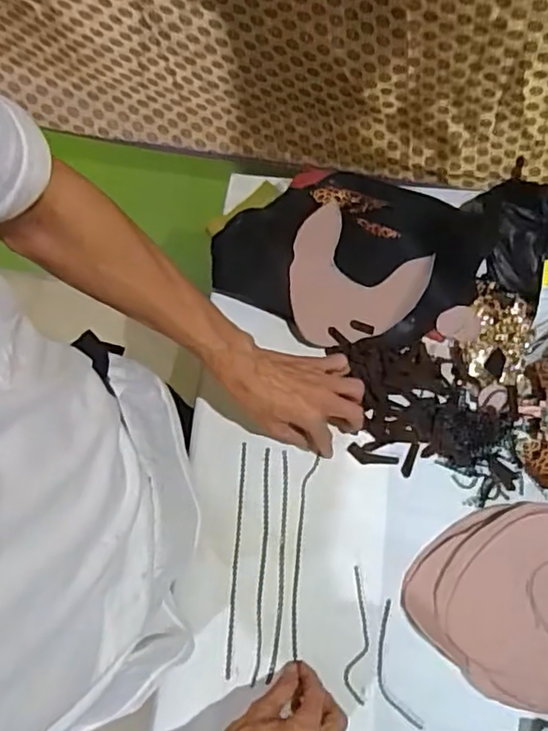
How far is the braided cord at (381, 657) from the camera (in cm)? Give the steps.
Edges: (386, 599), (420, 730)
Physical span ~ 13.7 cm
Span in the image = sqrt((420 - 386)**2 + (730 - 599)**2) = 135 px
Focal length ~ 590 px
Distance = focal length * physical span / span in the image = 590 * 13.7 / 135 = 59.9 cm
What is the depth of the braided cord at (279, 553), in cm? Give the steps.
Edges: (285, 452), (269, 682)
Physical span ~ 24.6 cm
Span in the image = sqrt((285 - 269)**2 + (682 - 452)**2) = 231 px
Distance = focal length * physical span / span in the image = 590 * 24.6 / 231 = 62.8 cm
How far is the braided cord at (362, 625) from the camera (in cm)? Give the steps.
Edges: (359, 567), (347, 692)
Physical span ~ 13.0 cm
Span in the image = sqrt((359 - 347)**2 + (692 - 567)**2) = 126 px
Distance = focal length * physical span / span in the image = 590 * 13.0 / 126 = 60.9 cm
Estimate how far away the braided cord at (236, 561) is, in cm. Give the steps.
Edges: (245, 442), (227, 679)
Physical span ~ 25.2 cm
Span in the image = sqrt((245 - 227)**2 + (679 - 442)**2) = 238 px
Distance = focal length * physical span / span in the image = 590 * 25.2 / 238 = 62.5 cm
